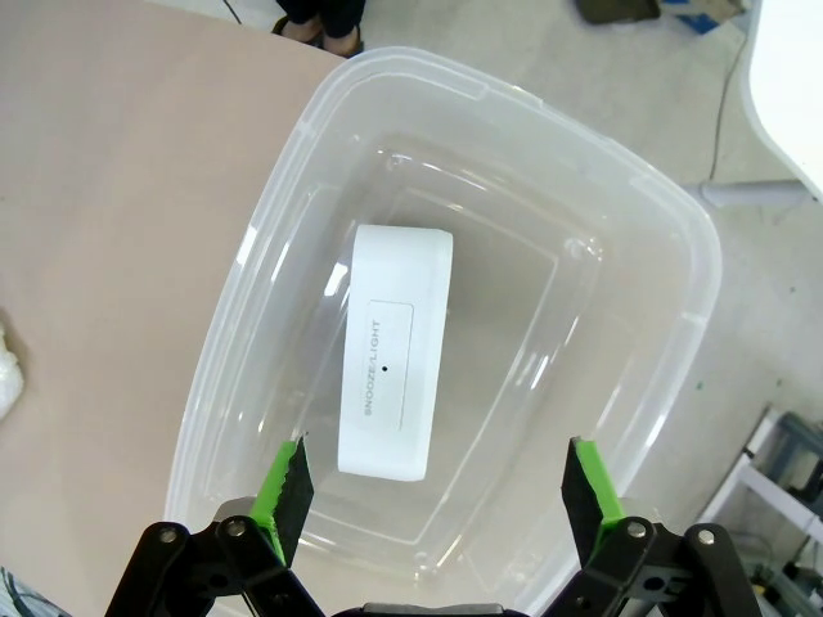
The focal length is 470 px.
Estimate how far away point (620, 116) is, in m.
1.126
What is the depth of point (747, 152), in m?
1.176
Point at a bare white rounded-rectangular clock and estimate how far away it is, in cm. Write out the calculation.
Pixel: (394, 366)
Opposite edges: (377, 477), (405, 229)
Span in the image = sqrt((405 - 377)^2 + (477 - 229)^2) = 250 px
Actual span: about 13.0 cm
Distance = focal length * actual span / span in the image = 470 * 13.0 / 250 = 24.4 cm
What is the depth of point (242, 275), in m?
0.183
